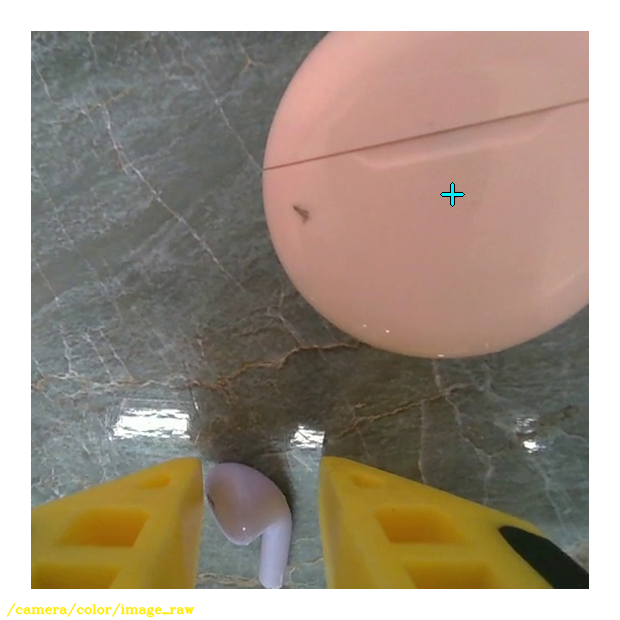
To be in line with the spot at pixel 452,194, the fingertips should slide 2 cm right.
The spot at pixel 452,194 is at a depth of 5 cm.
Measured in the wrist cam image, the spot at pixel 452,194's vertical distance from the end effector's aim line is 6 cm up.
